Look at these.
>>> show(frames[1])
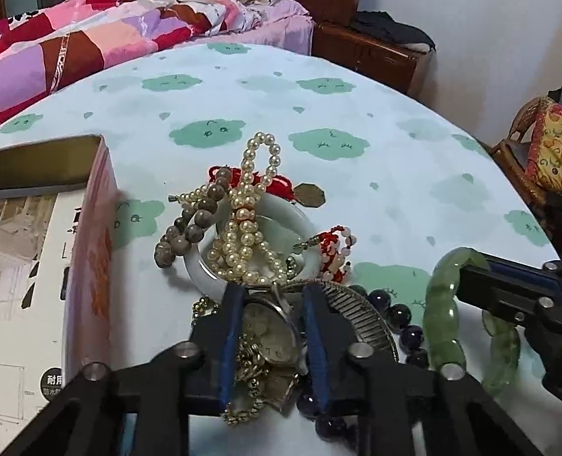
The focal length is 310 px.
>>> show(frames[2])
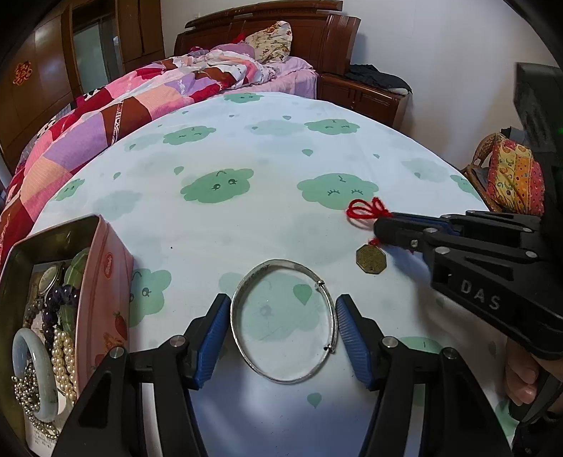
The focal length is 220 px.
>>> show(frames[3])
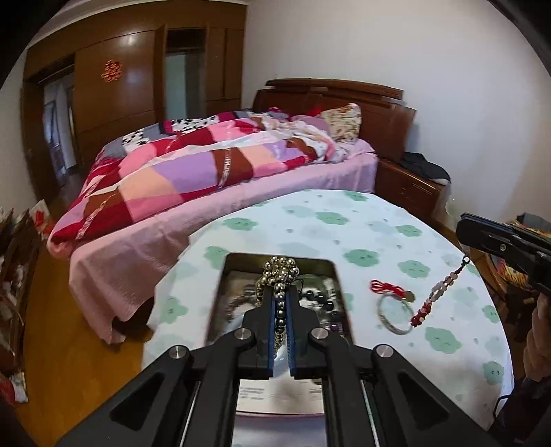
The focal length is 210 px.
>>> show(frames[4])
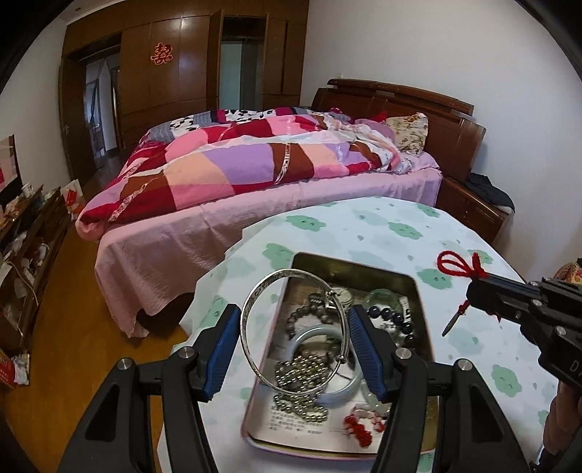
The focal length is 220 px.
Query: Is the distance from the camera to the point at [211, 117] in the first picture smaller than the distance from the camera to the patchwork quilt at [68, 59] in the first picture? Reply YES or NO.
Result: YES
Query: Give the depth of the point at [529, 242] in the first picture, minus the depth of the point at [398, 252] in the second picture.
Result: 5.1 cm
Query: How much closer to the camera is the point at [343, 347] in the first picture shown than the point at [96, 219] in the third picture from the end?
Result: 2.4 cm
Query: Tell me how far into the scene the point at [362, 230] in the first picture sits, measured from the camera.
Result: approximately 19.8 cm
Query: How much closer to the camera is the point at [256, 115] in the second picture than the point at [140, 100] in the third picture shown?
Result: 171.3 cm
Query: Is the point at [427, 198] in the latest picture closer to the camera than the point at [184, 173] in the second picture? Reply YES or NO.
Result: NO
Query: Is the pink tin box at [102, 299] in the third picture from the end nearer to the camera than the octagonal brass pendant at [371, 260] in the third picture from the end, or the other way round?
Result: the pink tin box
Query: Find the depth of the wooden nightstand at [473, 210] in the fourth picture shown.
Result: approximately 107.9 cm
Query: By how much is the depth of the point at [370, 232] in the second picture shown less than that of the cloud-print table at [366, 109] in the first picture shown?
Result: 15.2 cm
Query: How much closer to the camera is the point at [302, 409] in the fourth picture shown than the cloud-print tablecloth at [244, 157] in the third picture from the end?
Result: 6.0 cm
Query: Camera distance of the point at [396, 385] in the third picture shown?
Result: approximately 4.7 cm
